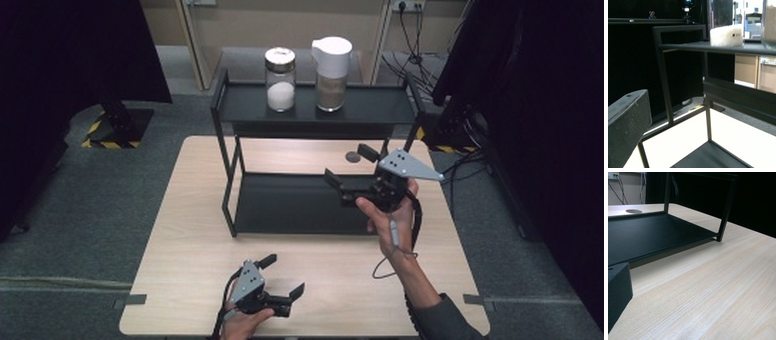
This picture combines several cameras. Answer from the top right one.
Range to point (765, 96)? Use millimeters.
309

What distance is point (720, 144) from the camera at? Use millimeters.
451

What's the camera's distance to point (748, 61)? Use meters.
1.581

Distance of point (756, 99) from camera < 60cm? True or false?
true

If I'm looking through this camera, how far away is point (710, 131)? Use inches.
19.5

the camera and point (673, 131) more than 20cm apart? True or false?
true

